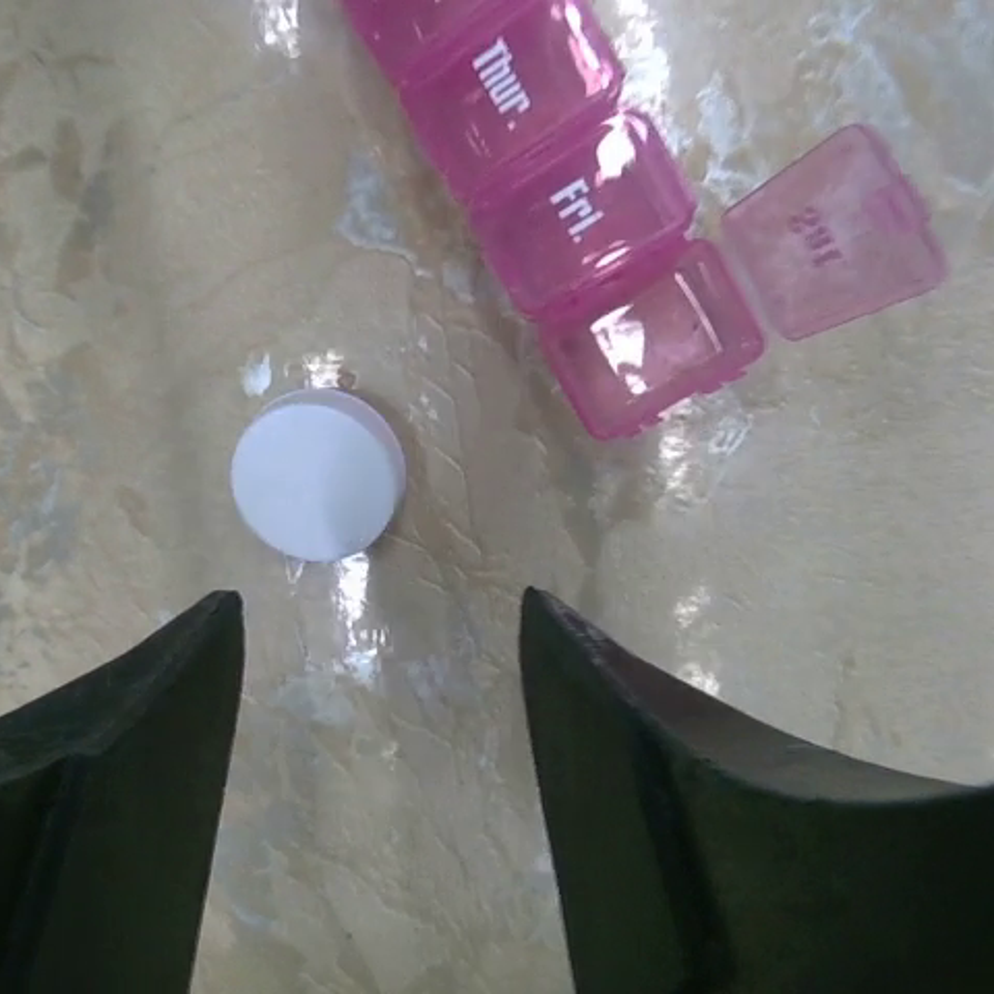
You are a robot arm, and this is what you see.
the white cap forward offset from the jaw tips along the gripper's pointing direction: 42mm
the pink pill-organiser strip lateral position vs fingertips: right by 39mm
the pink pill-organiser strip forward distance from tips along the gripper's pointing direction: 67mm
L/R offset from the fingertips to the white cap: left by 13mm
